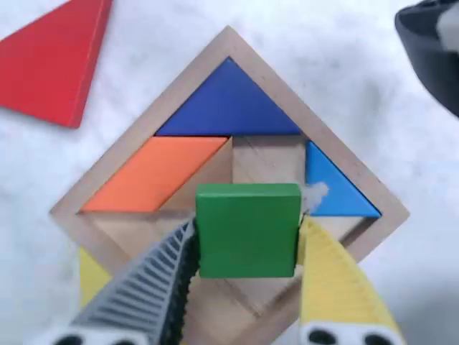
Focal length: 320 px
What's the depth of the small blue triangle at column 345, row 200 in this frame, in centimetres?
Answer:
approx. 15.5 cm
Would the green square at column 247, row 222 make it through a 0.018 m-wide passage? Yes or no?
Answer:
no
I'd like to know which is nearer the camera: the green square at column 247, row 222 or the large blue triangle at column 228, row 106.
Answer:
the green square
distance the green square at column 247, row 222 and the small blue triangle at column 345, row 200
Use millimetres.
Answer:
approx. 63 mm
